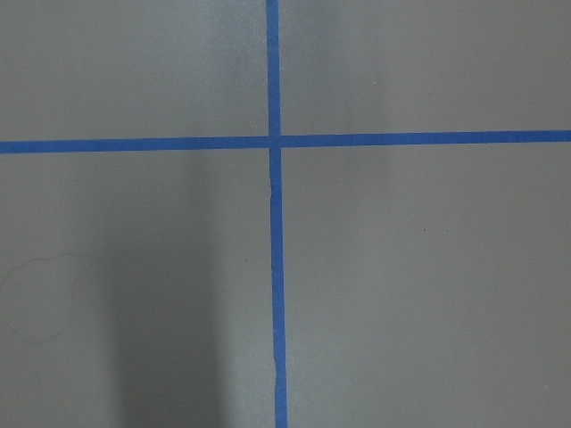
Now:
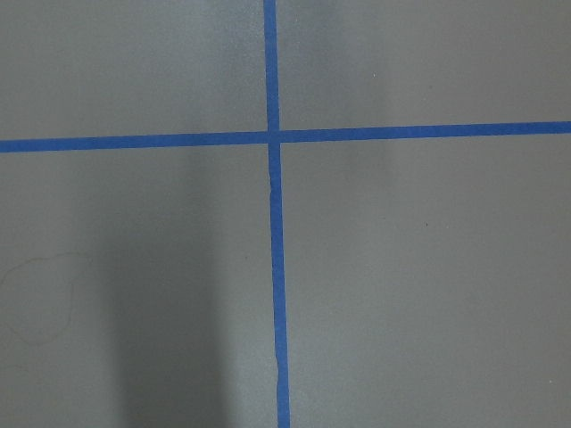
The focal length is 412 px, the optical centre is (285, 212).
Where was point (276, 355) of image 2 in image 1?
[274, 357]
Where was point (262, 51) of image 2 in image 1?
[264, 57]
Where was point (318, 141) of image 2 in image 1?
[318, 146]
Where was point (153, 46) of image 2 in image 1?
[157, 51]
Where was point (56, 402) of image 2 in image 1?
[56, 402]
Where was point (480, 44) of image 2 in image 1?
[478, 53]
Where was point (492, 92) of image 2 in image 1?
[489, 100]
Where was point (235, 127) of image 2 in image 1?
[236, 132]
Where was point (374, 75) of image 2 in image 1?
[374, 82]
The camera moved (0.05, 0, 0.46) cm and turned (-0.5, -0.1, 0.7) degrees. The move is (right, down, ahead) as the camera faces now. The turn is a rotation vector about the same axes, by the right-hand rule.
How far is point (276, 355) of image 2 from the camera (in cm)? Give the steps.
Same point in image 1: (274, 357)
Lens distortion: small
Without the rotation = (274, 357) rotated by (0.5, 0.1, -0.7) degrees = (276, 353)
Disparity in y = 353 - 355 = -2 px, too small to triangulate
Depth ≈ 33.4 cm
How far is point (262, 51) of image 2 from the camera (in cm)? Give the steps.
Same point in image 1: (264, 57)
Lens distortion: small
Without the rotation = (264, 57) rotated by (0.5, 0.1, -0.7) degrees = (263, 53)
Disparity in y = 53 - 51 = 2 px, too small to triangulate
Depth ≈ 33.3 cm
